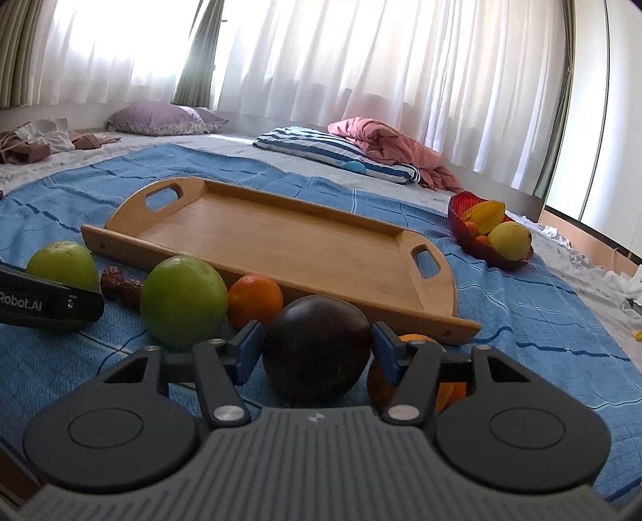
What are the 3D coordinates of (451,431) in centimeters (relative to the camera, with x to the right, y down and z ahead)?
(2.7, 3.5, 4.8)

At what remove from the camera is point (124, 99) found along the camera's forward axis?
1.10m

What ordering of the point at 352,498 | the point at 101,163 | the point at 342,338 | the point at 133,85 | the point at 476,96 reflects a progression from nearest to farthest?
the point at 352,498
the point at 342,338
the point at 101,163
the point at 133,85
the point at 476,96

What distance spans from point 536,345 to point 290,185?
1.696 ft

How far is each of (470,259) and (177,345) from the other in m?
0.47

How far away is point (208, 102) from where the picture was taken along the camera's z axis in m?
1.59

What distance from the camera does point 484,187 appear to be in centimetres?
160.2

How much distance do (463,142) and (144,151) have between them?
164.1 cm

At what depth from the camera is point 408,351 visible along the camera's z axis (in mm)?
95

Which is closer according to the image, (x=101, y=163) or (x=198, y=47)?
(x=101, y=163)

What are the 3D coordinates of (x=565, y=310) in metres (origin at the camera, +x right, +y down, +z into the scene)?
(0.404, 0.090, 0.356)

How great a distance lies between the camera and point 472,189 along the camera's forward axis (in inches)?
63.91

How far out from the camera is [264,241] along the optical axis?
0.33m

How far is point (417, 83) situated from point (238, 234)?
1.65m

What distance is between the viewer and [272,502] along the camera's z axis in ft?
0.11

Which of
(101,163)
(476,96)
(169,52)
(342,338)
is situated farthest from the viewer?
(476,96)

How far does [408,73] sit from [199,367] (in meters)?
1.84

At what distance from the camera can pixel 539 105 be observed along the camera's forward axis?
4.340 feet

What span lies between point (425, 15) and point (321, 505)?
2.04 meters

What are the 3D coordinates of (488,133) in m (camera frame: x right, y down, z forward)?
(1.023, -0.731, 1.471)

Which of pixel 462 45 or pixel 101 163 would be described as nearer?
pixel 101 163

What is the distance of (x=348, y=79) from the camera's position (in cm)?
151.6
